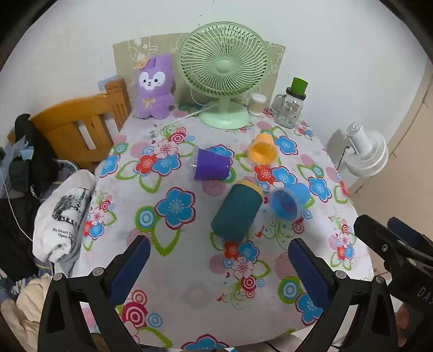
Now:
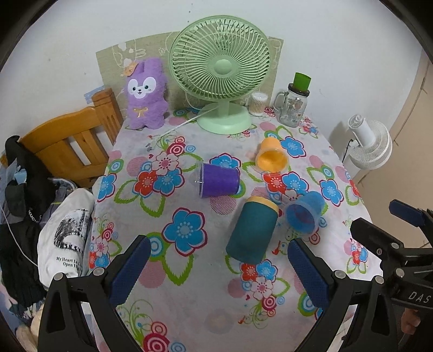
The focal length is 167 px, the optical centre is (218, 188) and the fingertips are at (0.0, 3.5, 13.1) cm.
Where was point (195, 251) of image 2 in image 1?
[183, 225]
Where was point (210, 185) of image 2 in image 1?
[202, 168]
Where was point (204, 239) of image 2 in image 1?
[193, 216]
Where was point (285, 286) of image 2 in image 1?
[265, 269]
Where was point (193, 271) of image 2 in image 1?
[179, 244]
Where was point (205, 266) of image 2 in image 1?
[191, 241]
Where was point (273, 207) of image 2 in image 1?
[259, 191]
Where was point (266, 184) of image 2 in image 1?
[256, 174]
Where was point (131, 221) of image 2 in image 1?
[129, 195]
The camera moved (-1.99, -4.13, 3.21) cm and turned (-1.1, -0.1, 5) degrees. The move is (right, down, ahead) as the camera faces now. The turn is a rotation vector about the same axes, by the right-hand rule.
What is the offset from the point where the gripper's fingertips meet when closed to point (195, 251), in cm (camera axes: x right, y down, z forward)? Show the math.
Match in image 1: (183, 225)
Lens distortion: too large to triangulate
Depth ≈ 28.6 cm
Right of the camera ≈ -4.1 cm
Down from the camera ≈ 11.4 cm
From the fingertips = (right, down, depth) − fingertips = (-4.1, 11.4, 28.6) − (0.0, 3.5, 13.1) = (-4.1, 7.9, 15.5) cm
Would closing now pinch that exact spot? no
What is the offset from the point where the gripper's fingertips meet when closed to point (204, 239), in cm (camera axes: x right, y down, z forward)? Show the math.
Match in image 1: (193, 216)
Lens distortion: too large to triangulate
Depth ≈ 29.9 cm
Right of the camera ≈ -2.5 cm
Down from the camera ≈ 9.5 cm
From the fingertips = (right, down, depth) − fingertips = (-2.5, 9.5, 29.9) − (0.0, 3.5, 13.1) = (-2.5, 6.0, 16.8) cm
Would closing now pinch that exact spot? no
